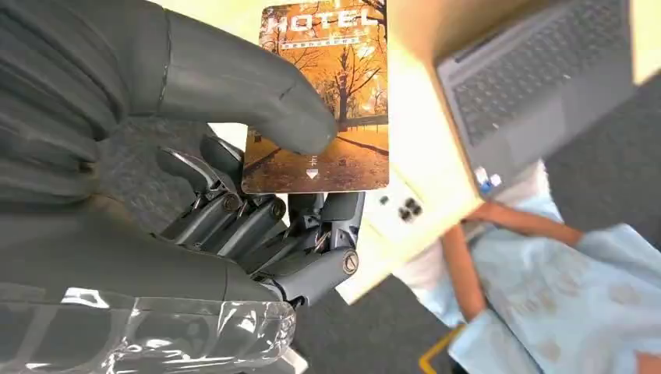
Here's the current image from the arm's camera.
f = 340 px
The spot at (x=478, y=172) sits 54.2 cm from the camera.
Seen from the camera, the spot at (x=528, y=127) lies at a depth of 54.6 cm.
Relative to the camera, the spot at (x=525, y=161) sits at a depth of 57.2 cm.
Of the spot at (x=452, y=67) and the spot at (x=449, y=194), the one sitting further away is the spot at (x=449, y=194).
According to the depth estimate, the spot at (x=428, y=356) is 180.3 cm from the camera.
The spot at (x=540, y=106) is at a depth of 53.9 cm.
